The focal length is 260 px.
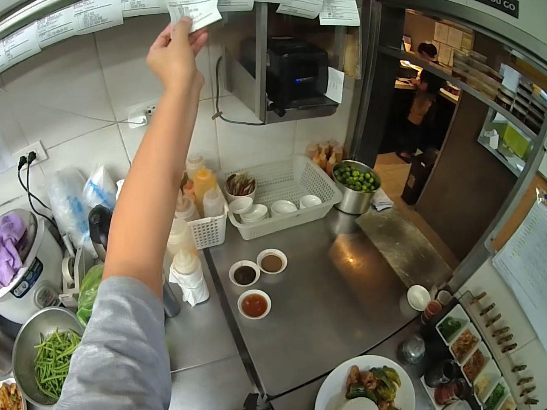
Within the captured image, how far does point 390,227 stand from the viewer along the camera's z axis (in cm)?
90.7

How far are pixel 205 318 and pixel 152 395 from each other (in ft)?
1.629

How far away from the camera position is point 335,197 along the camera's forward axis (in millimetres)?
888

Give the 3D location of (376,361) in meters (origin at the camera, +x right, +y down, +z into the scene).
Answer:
(0.265, 0.372, 0.520)

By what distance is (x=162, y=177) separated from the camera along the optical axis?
276mm

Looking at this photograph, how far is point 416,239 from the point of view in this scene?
2.837 ft

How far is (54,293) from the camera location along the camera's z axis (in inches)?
20.31

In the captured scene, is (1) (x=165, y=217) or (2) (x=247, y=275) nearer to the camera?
(1) (x=165, y=217)

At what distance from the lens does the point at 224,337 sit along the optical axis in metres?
0.592

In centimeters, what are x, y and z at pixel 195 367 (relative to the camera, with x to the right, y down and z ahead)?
(-18.2, 39.3, 52.5)

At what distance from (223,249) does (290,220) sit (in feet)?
0.777

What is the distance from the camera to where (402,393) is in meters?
0.456

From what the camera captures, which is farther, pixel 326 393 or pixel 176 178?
pixel 326 393

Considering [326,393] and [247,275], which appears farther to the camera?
[247,275]

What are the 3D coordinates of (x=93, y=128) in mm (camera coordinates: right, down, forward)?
(-514, -239, 609)

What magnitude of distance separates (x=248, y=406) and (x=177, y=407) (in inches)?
13.35

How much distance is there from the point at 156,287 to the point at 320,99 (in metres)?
0.520

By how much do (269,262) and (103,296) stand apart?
0.567 m

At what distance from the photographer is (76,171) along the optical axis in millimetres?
644

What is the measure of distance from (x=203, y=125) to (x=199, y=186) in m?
0.207

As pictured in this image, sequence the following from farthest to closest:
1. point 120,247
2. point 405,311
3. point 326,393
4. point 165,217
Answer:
1. point 405,311
2. point 326,393
3. point 165,217
4. point 120,247

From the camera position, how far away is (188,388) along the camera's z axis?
0.483 metres

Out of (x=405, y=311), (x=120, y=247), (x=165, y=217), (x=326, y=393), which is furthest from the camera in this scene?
(x=405, y=311)
